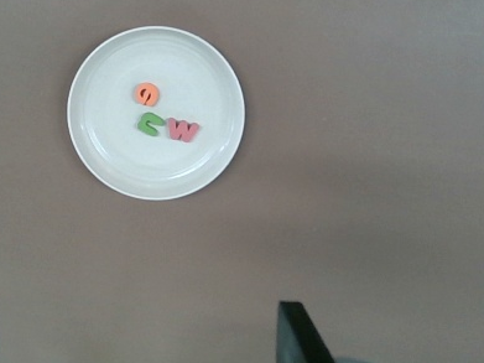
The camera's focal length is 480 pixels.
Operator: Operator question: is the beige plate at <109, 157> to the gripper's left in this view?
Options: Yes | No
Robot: Yes
